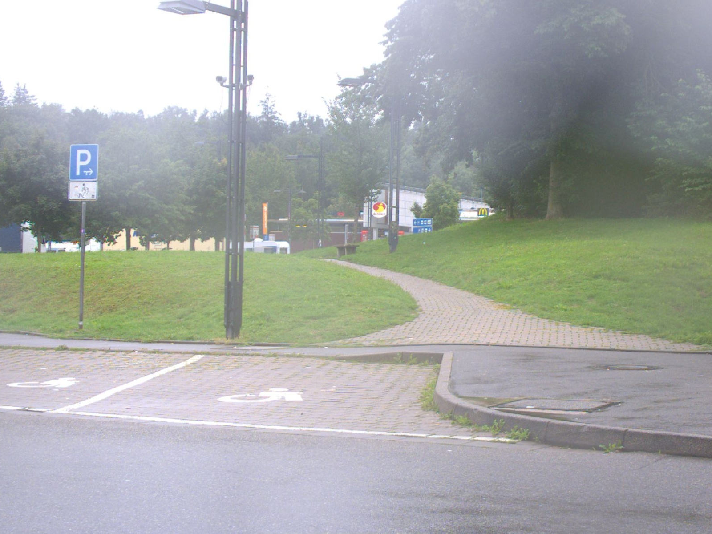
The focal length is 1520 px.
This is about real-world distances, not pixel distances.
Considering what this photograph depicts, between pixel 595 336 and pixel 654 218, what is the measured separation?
21.9m

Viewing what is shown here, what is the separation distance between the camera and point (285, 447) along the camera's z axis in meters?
12.0

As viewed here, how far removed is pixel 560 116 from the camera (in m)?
48.2

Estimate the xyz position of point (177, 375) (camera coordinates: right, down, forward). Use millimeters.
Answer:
(-2147, 1299, 18375)

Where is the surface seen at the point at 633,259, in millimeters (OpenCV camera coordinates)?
(5571, -142, 30559)

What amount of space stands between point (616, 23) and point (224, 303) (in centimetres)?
1764

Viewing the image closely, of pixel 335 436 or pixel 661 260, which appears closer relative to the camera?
pixel 335 436

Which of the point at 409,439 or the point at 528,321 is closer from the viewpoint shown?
the point at 409,439

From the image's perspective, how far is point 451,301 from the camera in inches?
1107

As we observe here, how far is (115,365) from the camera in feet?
65.3

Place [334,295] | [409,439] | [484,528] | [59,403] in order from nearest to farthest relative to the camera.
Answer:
[484,528] → [409,439] → [59,403] → [334,295]

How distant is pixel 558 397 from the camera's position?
1411cm

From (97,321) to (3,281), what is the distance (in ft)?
19.8

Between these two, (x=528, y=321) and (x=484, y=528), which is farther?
(x=528, y=321)

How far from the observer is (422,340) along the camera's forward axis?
2185 centimetres

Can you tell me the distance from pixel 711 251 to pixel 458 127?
2479 cm

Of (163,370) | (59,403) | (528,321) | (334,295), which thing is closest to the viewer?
(59,403)

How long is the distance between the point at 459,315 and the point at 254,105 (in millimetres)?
4981

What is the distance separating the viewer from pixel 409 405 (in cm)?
1483

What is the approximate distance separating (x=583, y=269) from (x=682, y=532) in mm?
22371

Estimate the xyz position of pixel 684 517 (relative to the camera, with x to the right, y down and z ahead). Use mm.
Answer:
(1876, 1420, 8700)

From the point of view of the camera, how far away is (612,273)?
96.4ft

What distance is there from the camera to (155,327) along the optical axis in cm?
2529
